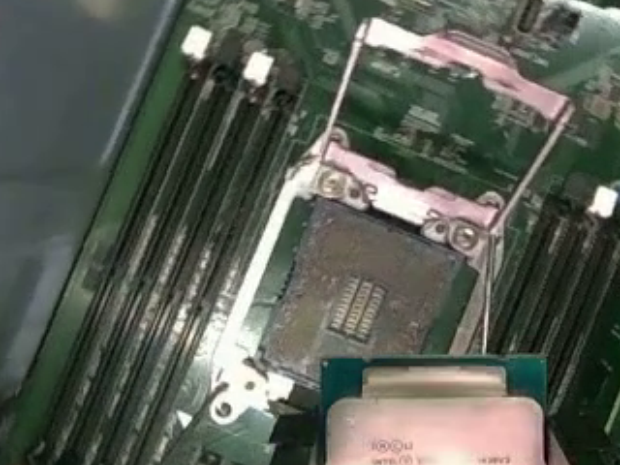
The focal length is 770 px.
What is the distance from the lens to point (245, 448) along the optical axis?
26.4cm

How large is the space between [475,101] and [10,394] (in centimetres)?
18.0

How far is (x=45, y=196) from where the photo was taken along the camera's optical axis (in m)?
0.221

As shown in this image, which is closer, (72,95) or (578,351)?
(72,95)

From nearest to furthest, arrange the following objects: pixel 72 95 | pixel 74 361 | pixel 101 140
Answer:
pixel 72 95
pixel 101 140
pixel 74 361

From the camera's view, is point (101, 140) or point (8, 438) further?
point (8, 438)

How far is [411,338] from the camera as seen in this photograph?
0.833ft

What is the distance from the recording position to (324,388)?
0.498ft

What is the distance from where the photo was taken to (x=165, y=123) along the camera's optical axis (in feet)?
0.830

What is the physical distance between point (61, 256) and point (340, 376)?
5.26 inches

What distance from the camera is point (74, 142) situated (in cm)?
22.4

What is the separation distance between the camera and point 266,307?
0.258m

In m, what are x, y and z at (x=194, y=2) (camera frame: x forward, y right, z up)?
(0.253, -0.038, 0.076)

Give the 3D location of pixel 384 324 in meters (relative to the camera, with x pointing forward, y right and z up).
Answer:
(0.254, 0.025, -0.030)

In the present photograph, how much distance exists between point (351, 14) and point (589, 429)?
0.528ft

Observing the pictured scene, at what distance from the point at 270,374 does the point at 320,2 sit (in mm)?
123

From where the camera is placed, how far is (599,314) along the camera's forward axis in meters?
0.248
